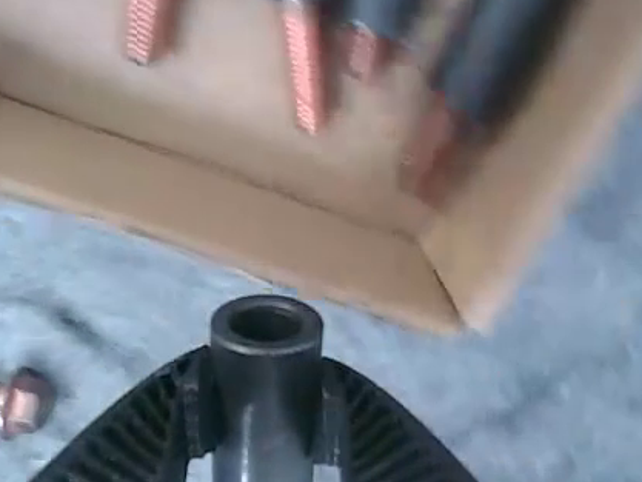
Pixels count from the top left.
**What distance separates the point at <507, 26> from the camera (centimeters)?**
Its depth is about 15.4 centimeters.

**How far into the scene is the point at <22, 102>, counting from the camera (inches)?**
Approximately 6.7 inches.

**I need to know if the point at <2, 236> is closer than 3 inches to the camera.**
No

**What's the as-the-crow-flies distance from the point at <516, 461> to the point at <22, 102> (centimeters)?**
~17.6 centimeters

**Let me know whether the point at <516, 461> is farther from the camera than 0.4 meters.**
No

